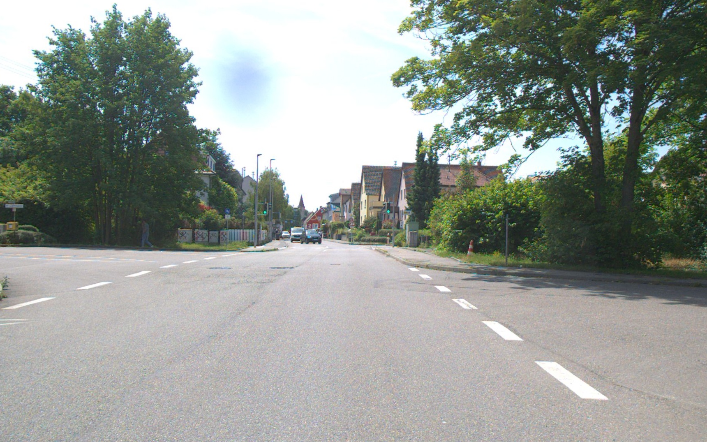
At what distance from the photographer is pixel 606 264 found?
2058 centimetres

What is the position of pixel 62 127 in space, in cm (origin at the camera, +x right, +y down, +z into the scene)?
(-1699, -520, 3912)

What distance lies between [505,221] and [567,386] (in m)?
22.3

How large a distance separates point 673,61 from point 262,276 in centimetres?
1345

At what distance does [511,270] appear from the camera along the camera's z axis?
20.1m

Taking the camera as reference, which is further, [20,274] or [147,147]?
[147,147]

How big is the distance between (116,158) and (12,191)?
12.6 metres

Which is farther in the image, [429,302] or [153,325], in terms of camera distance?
[429,302]

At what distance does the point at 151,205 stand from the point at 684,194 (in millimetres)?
29857

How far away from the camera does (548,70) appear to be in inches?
889

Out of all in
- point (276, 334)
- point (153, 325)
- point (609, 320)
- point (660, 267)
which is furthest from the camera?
point (660, 267)

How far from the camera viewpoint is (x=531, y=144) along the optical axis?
81.1ft

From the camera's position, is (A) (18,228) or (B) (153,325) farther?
(A) (18,228)

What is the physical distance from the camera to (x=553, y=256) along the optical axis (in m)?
21.8

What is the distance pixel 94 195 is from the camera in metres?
41.1

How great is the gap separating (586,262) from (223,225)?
44.4m

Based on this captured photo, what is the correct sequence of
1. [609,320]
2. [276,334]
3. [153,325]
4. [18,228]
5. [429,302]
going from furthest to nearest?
[18,228] > [429,302] > [609,320] > [153,325] > [276,334]

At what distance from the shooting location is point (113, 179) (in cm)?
4026

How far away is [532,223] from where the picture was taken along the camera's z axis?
28057 millimetres

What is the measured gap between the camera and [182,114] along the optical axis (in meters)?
42.3

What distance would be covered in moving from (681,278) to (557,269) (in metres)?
3.87

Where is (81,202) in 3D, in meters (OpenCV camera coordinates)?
(-16.00, -1.02, 39.38)

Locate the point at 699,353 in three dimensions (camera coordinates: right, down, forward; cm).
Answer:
(423, 154, 803)
